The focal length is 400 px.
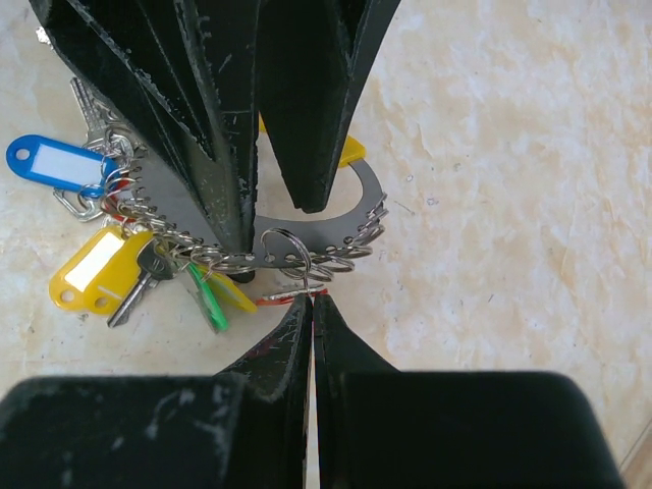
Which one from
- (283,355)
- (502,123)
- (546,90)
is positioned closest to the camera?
(283,355)

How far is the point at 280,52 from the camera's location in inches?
4.76

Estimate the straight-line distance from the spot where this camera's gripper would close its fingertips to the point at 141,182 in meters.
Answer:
0.09

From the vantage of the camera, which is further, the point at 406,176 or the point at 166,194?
the point at 406,176

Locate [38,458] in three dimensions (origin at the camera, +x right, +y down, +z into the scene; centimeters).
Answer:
(-2.1, 1.6, 2.9)

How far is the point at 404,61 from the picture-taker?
0.950 feet

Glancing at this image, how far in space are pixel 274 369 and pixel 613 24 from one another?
1.691 feet

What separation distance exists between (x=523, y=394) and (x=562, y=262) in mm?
372

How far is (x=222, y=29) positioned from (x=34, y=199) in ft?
0.55

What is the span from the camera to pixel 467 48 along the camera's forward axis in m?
0.32

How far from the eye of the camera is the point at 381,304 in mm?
269

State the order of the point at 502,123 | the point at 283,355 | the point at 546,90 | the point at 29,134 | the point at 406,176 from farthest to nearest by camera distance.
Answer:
the point at 546,90 > the point at 502,123 > the point at 406,176 > the point at 29,134 > the point at 283,355

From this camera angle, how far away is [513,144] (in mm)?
333

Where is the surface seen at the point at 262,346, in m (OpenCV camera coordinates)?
(-0.015, 0.023, 0.093)

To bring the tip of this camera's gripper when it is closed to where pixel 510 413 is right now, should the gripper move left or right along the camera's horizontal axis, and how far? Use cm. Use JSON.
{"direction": "right", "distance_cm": 1.9}

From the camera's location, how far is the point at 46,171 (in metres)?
0.19

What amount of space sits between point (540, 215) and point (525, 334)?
0.10 m

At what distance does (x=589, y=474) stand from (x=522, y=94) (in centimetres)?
37.7

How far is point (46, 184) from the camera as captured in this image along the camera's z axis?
0.626 feet

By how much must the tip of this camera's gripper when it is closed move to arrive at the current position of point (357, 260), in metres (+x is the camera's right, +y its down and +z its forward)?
(0.024, -0.012, 0.116)

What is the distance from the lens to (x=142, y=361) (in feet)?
0.68

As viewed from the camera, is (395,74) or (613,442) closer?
(395,74)

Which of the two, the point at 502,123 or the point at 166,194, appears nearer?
the point at 166,194

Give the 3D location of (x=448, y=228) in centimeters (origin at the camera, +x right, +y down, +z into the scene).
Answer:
(9.2, -1.4, 29.8)

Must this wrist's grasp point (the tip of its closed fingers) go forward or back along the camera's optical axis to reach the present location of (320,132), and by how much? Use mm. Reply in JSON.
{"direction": "back", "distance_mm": 24}

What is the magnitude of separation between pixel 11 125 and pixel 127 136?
0.168 feet

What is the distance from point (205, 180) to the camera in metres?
0.11
